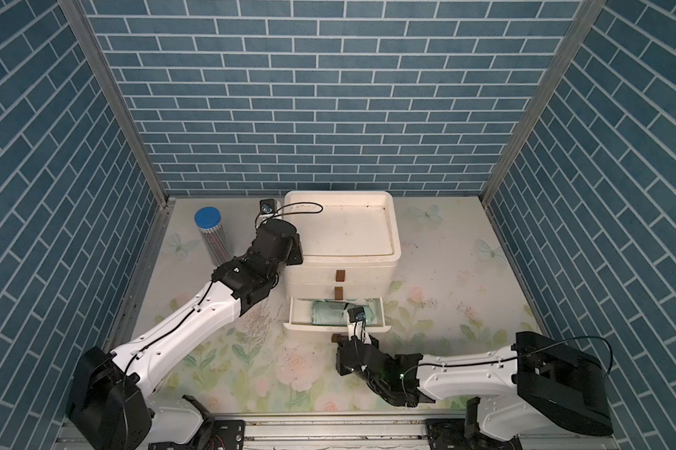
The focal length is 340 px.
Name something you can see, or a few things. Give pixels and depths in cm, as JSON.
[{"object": "white bottom drawer", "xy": [301, 313], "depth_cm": 94.2}, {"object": "white plastic drawer cabinet", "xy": [350, 239], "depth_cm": 81.4}, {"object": "blue-lid clear straw canister", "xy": [208, 218], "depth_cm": 90.3}]
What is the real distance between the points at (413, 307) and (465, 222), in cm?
41.3
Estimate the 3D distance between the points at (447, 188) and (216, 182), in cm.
84.6
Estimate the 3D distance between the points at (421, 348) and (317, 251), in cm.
39.8
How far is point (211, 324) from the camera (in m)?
0.504
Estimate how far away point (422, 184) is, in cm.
123.7
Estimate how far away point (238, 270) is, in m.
0.570
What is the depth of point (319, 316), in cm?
90.1
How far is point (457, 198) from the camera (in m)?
1.260
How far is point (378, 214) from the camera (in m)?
0.865
